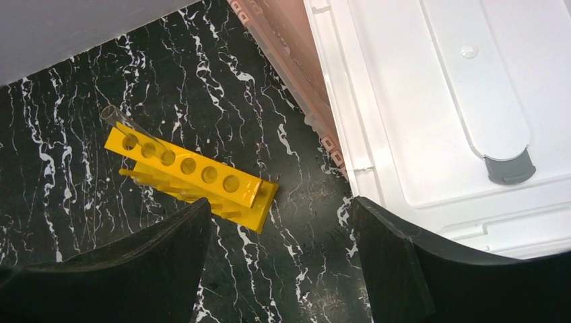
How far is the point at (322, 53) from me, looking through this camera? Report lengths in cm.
It's about 22.6 cm away.
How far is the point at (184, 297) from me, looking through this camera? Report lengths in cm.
It's about 10.7 cm away.
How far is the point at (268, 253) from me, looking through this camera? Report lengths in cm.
It's about 43.4 cm away.
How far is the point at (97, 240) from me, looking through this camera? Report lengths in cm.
It's about 48.0 cm away.
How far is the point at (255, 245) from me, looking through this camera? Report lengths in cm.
It's about 43.9 cm away.
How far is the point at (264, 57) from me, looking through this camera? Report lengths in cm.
It's about 48.4 cm away.
